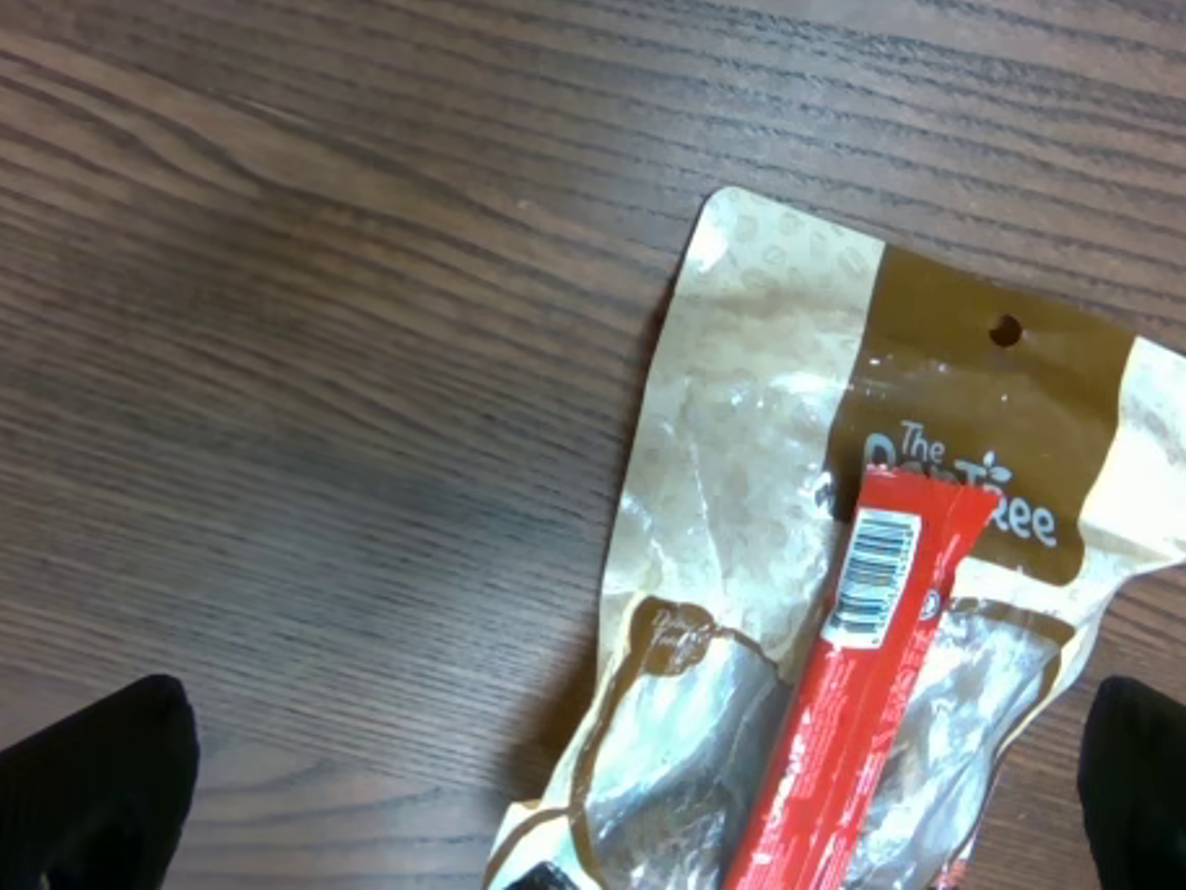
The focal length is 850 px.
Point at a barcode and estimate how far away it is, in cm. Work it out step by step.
Pixel: (886, 530)
Endpoints: (853, 646), (892, 511)
Size in the image = √((892 − 853)² + (646 − 511)²) = 141 px
Actual size ≈ 3.3 cm
Distance from the camera = focal length × actual size / size in the image = 850 × 3.3 / 141 = 19.9 cm
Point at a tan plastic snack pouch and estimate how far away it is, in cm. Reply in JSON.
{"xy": [849, 356], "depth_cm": 19.8}
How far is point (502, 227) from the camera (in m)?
0.193
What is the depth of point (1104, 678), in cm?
24.7
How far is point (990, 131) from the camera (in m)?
0.194
